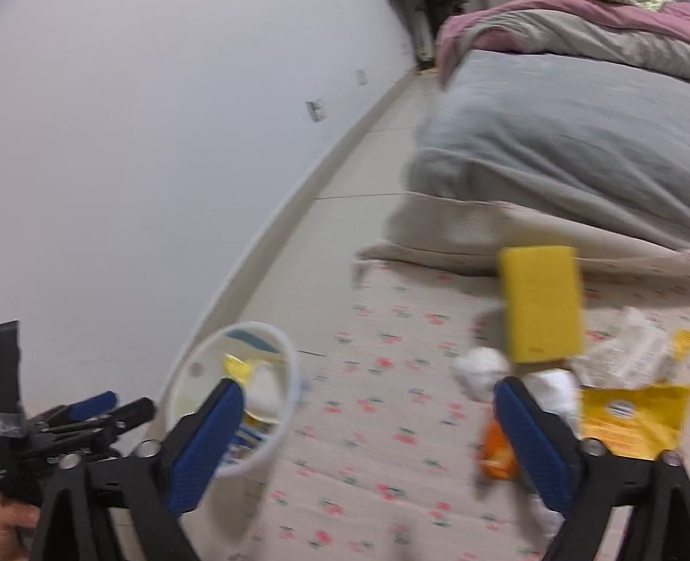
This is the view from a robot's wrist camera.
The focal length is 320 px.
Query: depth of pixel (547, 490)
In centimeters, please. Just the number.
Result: 5.8
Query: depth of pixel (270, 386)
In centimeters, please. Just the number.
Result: 36.4
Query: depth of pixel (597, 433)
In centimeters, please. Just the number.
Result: 14.7
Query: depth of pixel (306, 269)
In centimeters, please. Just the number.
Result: 88.7
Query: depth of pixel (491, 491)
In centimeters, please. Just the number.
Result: 16.8
